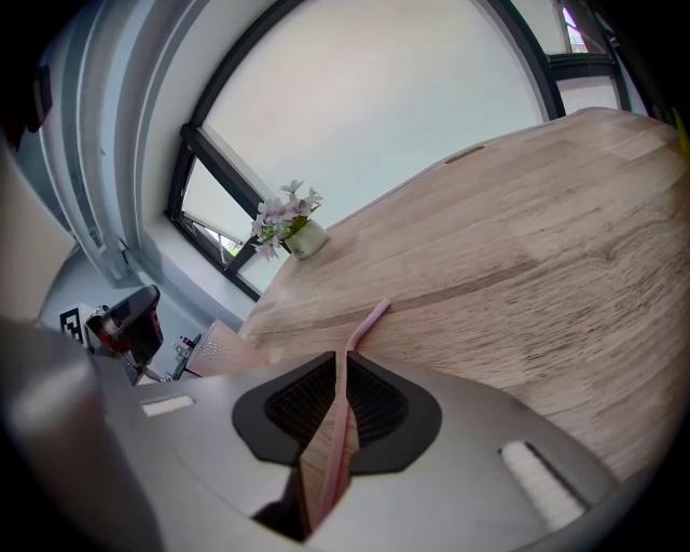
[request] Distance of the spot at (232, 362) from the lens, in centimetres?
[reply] The spot at (232, 362) is at a depth of 17.2 cm.
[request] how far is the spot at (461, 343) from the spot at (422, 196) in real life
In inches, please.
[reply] Taking depth into account, the spot at (422, 196) and the spot at (461, 343) are 11.3 in apart.
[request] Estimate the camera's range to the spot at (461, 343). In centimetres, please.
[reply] The estimated depth of the spot at (461, 343) from the camera is 9.2 cm.
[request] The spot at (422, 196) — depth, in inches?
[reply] The distance between the lens and the spot at (422, 196) is 11.3 in.
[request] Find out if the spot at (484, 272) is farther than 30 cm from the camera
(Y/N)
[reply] N
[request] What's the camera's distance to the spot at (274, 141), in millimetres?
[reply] The distance from the camera to the spot at (274, 141) is 676 mm.
